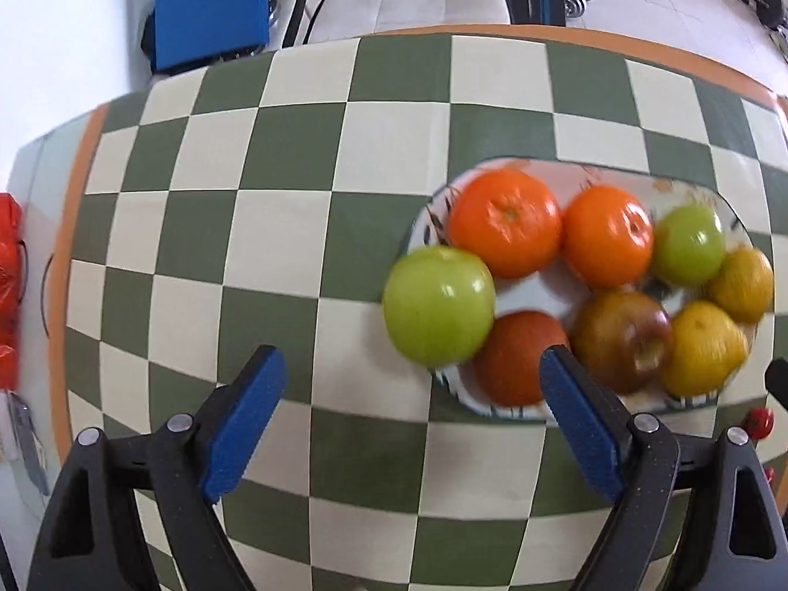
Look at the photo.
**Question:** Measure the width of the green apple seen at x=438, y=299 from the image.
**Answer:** roughly 5.2 centimetres

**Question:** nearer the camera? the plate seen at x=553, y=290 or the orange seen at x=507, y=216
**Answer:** the orange

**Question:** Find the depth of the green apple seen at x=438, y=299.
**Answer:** roughly 15.7 centimetres

